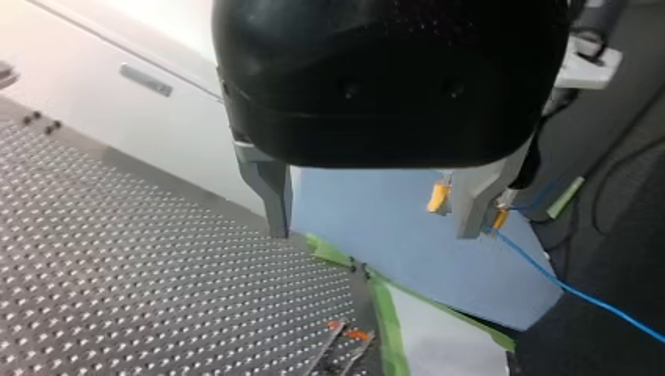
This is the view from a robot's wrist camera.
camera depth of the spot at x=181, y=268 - 57 centimetres.
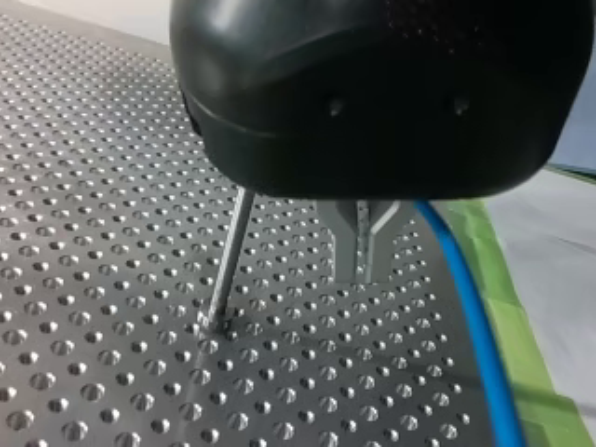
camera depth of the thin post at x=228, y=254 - 27 centimetres.
